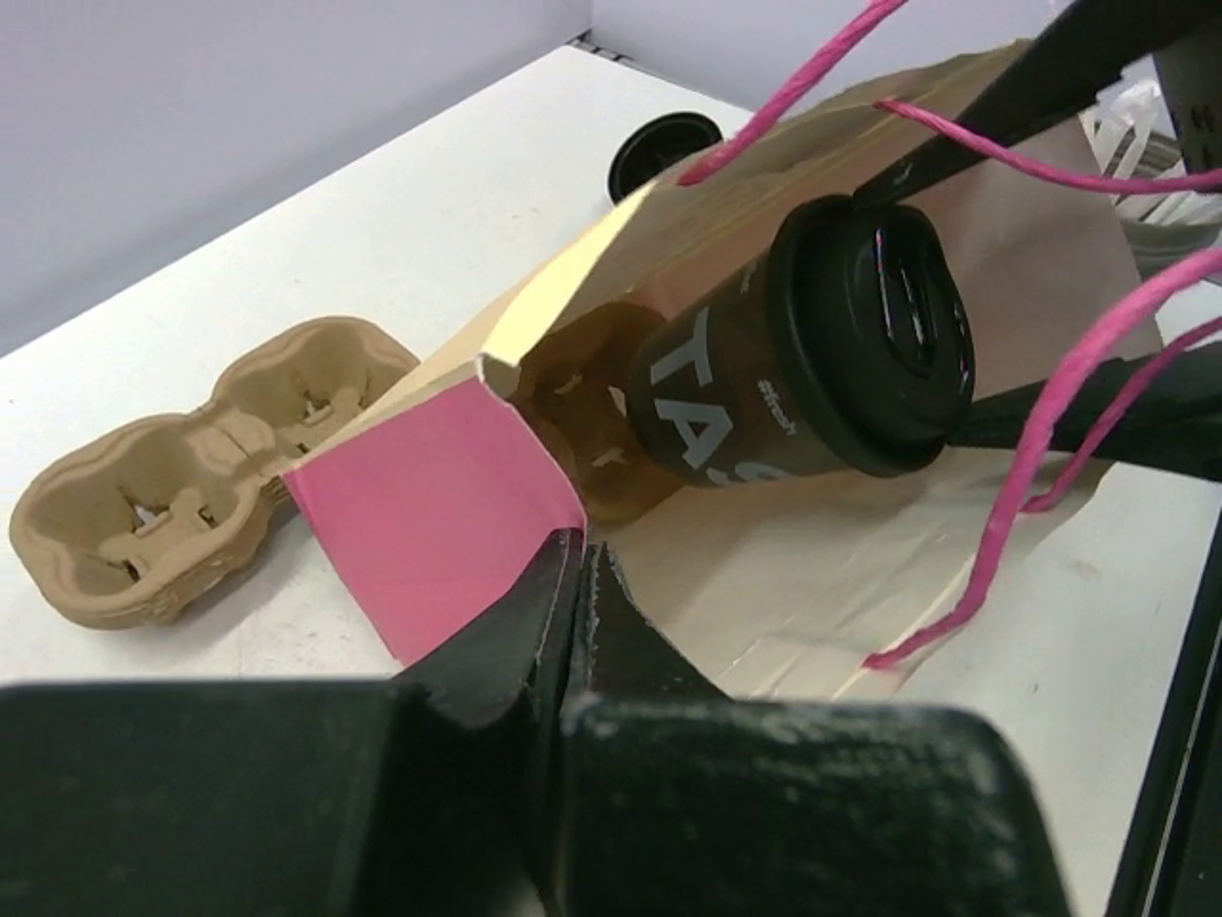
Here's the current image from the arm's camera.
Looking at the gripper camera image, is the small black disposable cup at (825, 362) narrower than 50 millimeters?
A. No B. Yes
A.
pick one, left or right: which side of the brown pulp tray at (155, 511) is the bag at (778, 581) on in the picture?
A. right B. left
A.
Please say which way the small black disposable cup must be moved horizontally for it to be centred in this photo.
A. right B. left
B.
